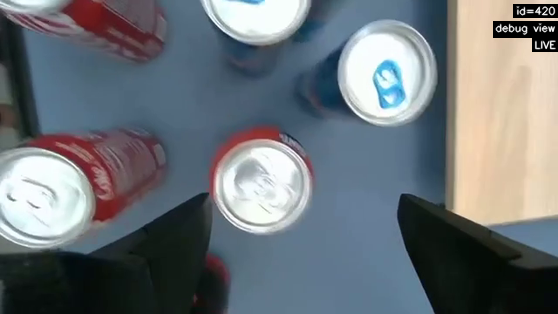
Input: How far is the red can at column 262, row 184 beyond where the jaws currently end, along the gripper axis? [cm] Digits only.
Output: 4.5
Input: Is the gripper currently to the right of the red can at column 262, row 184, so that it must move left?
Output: Yes
